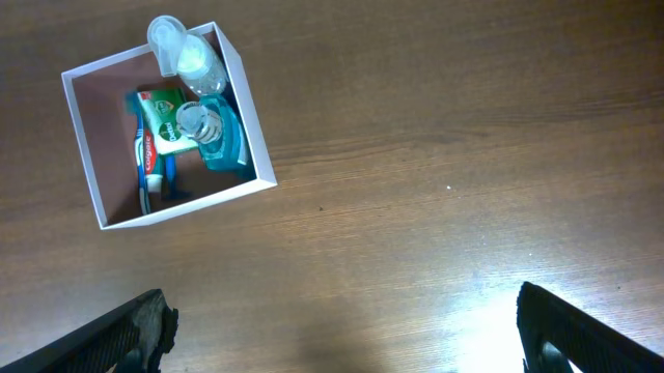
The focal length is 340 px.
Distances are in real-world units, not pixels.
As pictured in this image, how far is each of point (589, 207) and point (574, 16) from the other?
25.9cm

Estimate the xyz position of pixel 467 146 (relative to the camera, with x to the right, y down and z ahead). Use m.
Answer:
(0.185, -0.052, 0.448)

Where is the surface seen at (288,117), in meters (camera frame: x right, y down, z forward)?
(-0.055, -0.094, 0.466)

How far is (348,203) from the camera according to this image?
0.454 meters

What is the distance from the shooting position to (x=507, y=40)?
45.3 centimetres

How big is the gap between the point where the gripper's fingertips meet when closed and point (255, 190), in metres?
0.353

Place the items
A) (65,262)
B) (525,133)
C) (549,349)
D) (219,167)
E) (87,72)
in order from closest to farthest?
1. (549,349)
2. (219,167)
3. (87,72)
4. (525,133)
5. (65,262)

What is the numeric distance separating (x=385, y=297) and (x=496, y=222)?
17.7 cm

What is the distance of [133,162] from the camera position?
47.4 cm

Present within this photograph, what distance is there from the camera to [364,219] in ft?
1.480

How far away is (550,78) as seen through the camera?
44.6cm

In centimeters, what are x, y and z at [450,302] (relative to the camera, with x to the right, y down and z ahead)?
(15.9, 15.2, 43.8)

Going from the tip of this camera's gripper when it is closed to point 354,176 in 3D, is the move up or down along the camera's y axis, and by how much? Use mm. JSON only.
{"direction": "up", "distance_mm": 47}

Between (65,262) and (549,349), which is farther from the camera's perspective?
(65,262)

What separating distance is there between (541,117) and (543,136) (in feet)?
0.083

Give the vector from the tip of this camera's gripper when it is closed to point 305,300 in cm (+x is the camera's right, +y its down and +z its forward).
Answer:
(-3.1, 12.0, 35.5)

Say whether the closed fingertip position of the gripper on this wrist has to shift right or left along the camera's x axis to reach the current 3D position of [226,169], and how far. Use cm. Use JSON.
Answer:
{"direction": "left", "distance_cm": 11.0}

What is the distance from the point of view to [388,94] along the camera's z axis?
0.459 metres

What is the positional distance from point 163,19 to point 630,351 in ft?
1.213

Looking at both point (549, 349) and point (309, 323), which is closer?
point (549, 349)

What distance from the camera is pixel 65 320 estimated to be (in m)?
0.470

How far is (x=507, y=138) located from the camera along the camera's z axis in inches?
17.52

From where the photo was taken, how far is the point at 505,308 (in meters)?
0.433

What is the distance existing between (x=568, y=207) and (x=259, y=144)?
406 mm

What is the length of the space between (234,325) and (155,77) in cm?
35.2

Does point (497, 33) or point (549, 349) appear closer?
point (549, 349)

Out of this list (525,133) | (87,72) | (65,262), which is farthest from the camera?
(65,262)
